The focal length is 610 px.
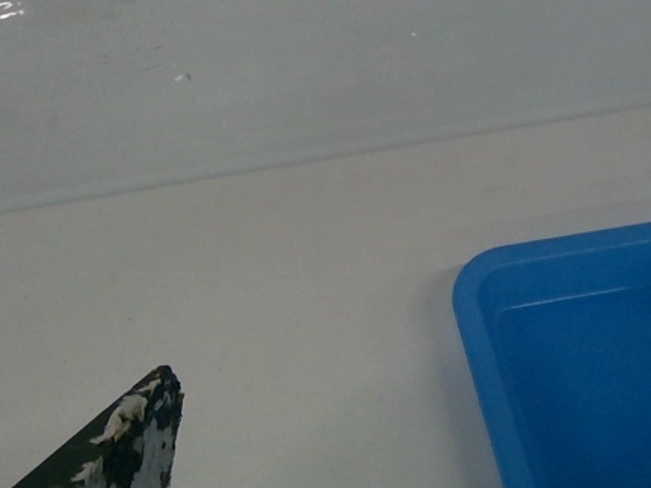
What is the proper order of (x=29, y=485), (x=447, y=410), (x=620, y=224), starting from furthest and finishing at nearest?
(x=620, y=224) → (x=447, y=410) → (x=29, y=485)

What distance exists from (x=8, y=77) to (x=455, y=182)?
30.5 cm

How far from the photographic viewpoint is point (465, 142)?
1.457 feet

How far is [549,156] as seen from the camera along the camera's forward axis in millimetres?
424

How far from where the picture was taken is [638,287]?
0.338 m

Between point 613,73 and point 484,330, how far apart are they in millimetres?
268

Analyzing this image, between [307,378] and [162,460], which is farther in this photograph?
[307,378]

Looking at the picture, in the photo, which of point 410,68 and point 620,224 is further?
point 410,68

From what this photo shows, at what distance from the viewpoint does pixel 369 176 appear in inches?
17.13

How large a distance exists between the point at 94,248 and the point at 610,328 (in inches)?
12.96

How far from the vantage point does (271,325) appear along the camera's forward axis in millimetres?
362

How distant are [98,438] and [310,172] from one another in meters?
0.371

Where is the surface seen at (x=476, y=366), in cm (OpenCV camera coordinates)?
(7.3, 6.0, 29.0)

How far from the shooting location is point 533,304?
34.1 cm

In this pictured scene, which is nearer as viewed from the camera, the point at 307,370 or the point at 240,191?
the point at 307,370

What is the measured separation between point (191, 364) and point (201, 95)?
0.630ft

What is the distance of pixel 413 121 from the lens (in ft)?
1.493

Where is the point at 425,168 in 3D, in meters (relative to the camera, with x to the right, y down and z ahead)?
(0.071, -0.054, 0.432)

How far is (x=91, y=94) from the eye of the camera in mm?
432

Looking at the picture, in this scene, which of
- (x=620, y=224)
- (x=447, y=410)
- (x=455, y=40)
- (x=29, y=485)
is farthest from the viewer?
(x=455, y=40)

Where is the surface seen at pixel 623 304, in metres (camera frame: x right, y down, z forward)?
(0.169, 0.035, 0.333)

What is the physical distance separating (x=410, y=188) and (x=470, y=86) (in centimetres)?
9.5

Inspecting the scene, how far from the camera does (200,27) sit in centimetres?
41.4
